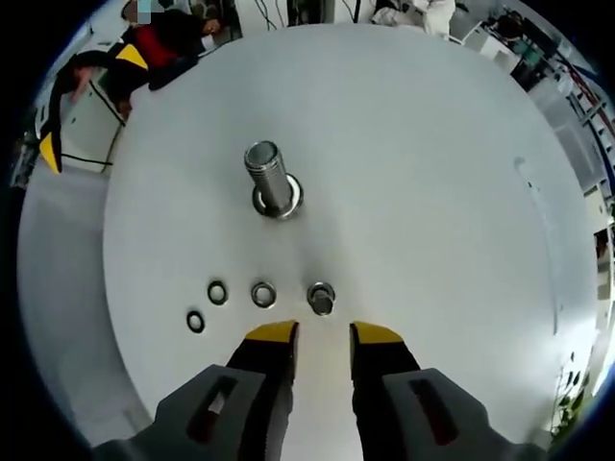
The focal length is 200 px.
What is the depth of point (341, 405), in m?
0.12
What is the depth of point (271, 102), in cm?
18.6
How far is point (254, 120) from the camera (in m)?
0.18
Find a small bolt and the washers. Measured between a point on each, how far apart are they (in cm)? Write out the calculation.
Small bolt: at (321, 298), depth ≈ 13.7 cm
Washers: at (263, 293), depth ≈ 13.9 cm
Gap in the image plane ≈ 4.1 cm
Depth gap = 13.9 - 13.7 = 0.2 cm
Straight-line distance = sqrt(gap in the image plane^2 + depth gap^2) = sqrt(4.1^2 + 0.2^2) = 4.1 cm
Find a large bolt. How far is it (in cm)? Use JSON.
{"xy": [272, 182], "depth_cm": 10.4}
